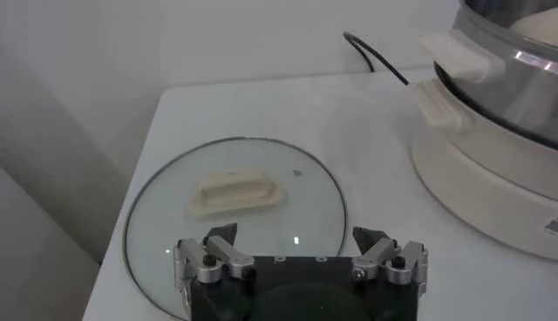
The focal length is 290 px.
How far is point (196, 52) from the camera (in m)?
0.555
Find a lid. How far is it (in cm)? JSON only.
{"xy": [234, 205], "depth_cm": 33.8}
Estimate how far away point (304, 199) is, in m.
0.380
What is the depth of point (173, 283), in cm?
30.3
